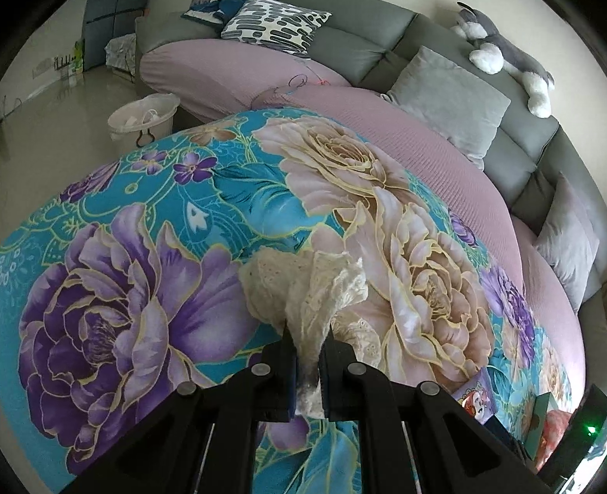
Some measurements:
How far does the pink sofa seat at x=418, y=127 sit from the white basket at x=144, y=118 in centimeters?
About 80.9 cm
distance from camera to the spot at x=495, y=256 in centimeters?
About 33.4 cm
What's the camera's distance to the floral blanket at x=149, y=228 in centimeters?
About 15.5 cm
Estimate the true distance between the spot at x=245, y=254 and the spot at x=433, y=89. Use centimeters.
About 80.1 cm
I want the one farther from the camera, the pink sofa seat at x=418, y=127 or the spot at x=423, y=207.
The pink sofa seat at x=418, y=127
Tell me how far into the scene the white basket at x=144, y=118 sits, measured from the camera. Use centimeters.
About 54.2 cm
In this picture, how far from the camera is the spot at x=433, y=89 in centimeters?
About 56.3 cm
